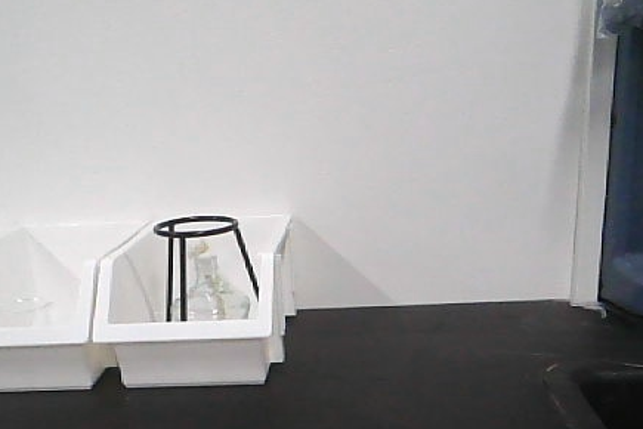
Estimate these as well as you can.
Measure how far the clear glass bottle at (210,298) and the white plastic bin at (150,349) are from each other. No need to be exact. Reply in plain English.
Somewhere around 95 millimetres.
